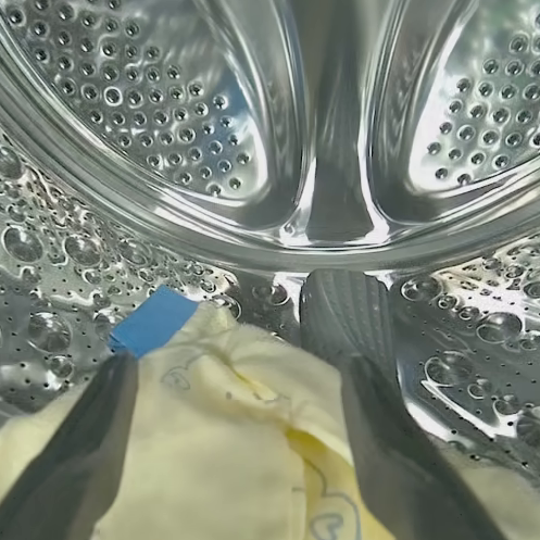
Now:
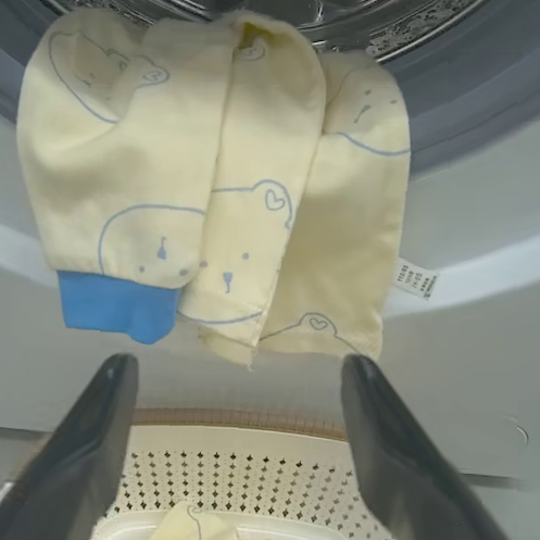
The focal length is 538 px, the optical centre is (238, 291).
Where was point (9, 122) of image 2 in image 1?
out of view
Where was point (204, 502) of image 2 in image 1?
out of view
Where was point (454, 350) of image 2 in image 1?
out of view
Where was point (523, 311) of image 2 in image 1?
out of view
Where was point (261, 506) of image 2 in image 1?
out of view
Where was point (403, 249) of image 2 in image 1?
out of view
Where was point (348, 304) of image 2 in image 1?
out of view
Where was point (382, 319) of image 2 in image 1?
out of view
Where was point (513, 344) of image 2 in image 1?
out of view
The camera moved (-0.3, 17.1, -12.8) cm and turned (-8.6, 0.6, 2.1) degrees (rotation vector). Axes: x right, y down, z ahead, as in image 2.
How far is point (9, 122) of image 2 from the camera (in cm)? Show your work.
Same point in image 1: out of view, so can't triangulate
Estimated depth ≈ 24.6 cm
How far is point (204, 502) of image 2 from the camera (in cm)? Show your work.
Same point in image 1: out of view, so can't triangulate
Estimated depth ≈ 45.8 cm
